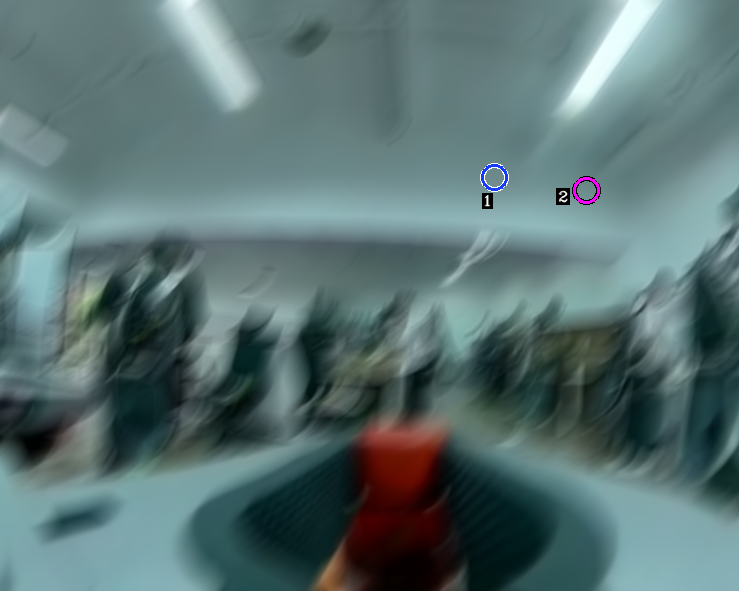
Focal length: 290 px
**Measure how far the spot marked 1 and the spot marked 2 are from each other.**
1.13 meters

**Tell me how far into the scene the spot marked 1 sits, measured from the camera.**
2.82 meters

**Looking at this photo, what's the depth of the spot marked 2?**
2.64 meters

